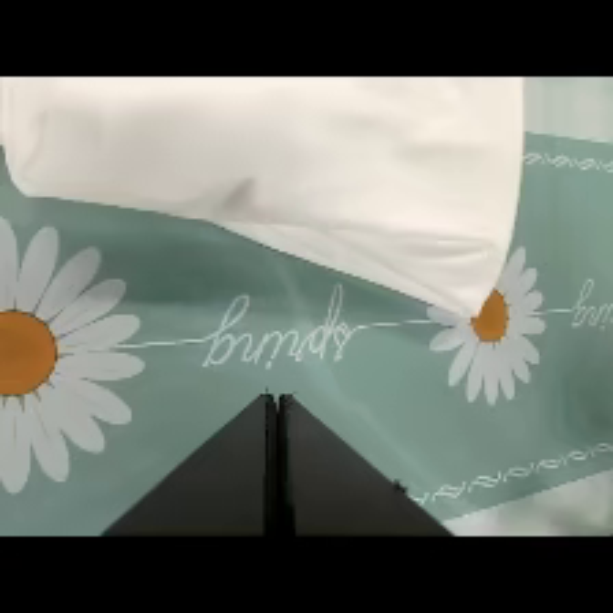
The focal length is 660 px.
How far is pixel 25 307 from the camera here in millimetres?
294

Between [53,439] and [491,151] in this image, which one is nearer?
[53,439]

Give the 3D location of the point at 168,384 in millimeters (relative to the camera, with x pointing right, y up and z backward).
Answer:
(-59, -34, -328)

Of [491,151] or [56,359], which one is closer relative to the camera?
[56,359]

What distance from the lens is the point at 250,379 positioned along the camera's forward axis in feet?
1.157

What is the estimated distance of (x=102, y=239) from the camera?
31.4 cm

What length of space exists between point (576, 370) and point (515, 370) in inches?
2.74

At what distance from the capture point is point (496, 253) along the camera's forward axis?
1.448 feet

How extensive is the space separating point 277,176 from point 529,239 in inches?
8.62

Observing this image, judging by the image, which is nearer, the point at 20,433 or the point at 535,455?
the point at 20,433

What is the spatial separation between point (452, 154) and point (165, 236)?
0.203m

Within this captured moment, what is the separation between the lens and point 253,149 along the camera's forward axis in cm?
35.3

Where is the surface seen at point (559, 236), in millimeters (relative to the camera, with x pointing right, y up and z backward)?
(208, 61, -498)

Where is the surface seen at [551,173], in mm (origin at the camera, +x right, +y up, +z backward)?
(200, 108, -496)

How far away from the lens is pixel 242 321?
13.84 inches

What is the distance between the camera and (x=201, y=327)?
339 mm

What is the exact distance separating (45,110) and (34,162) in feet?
0.084

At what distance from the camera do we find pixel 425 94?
1.375 ft

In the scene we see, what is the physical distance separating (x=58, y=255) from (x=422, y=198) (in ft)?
0.735

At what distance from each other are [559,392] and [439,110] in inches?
8.98

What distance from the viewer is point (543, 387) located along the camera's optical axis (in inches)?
18.99
